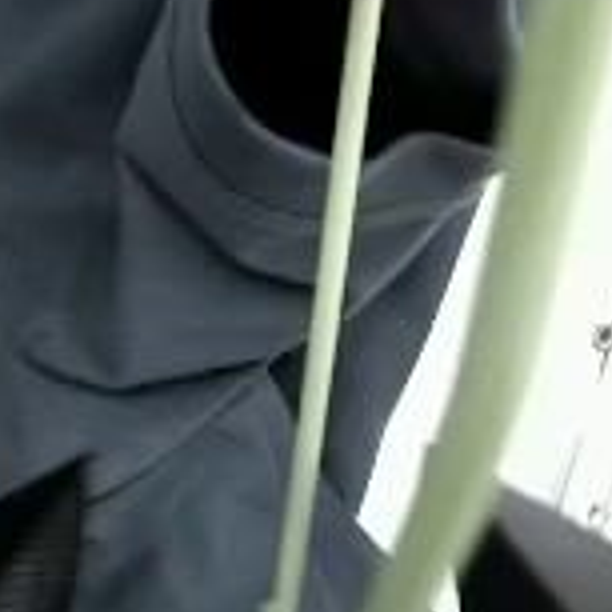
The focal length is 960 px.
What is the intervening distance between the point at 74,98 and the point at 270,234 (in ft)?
0.166

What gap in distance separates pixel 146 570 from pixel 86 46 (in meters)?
0.124

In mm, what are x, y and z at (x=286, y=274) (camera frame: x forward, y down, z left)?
(222, -7, 5)

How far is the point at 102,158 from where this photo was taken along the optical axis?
0.698 feet

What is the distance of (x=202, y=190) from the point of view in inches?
8.10

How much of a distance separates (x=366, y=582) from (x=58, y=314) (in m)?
0.113

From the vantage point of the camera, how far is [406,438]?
0.286 m

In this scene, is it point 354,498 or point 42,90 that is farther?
point 354,498

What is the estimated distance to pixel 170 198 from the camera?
0.702ft

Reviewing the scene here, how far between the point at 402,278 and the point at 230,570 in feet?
0.293

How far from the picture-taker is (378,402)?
0.869 feet

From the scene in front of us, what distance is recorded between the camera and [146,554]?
23.2cm

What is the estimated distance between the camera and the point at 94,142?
0.210 metres

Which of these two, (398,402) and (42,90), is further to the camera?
(398,402)

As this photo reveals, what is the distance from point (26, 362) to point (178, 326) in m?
0.036

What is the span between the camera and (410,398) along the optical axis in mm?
286

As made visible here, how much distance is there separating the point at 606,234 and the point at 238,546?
0.508 ft

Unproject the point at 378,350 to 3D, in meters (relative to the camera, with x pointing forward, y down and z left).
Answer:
(0.264, 0.012, -0.020)

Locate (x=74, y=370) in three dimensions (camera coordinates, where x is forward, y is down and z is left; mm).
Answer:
(219, 15, 54)

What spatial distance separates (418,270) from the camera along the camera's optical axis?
263 millimetres
